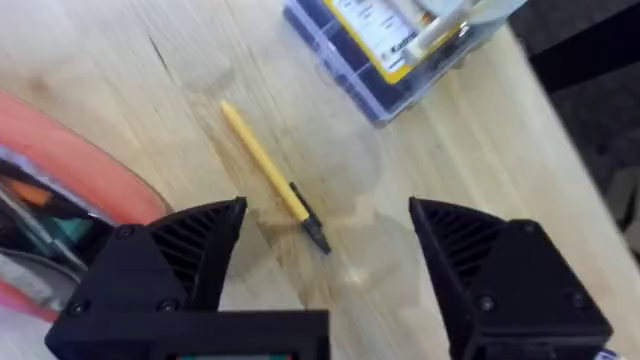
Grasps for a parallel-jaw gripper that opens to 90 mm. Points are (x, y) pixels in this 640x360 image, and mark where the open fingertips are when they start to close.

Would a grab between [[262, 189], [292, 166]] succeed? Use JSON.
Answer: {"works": true}

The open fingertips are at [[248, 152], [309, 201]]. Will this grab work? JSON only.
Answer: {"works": false, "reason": "too_narrow"}

